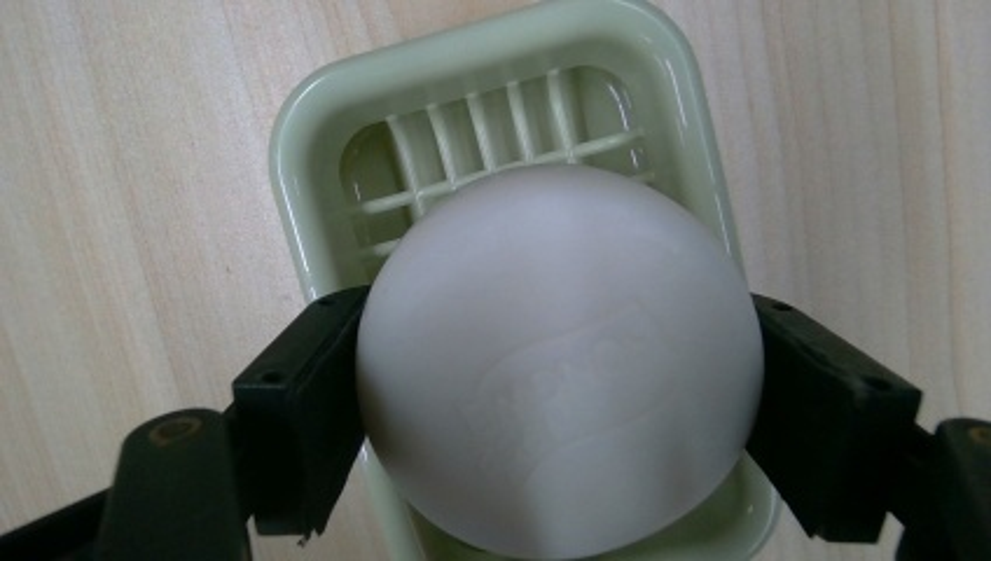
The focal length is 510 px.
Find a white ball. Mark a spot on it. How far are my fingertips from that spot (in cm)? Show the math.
Where the fingertips would meet: at (534, 309), depth: about 11.2 cm
White ball: at (562, 354), depth: about 6.6 cm
Ahead = object depth - fingertip depth = 6.6 - 11.2 = -4.6 cm
Right of the fingertips: about 0.0 cm
Down from the fingertips: about 0.3 cm
Total distance = sqrt(ahead^2 + right^2 + down^2) = sqrt((-4.6)^2 + 0.0^2 + 0.3^2) = 4.6 cm
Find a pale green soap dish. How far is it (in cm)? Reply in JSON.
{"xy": [562, 82], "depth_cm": 10.4}
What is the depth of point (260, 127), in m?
0.13
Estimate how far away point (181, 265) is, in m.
0.14
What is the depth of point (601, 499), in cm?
6.9
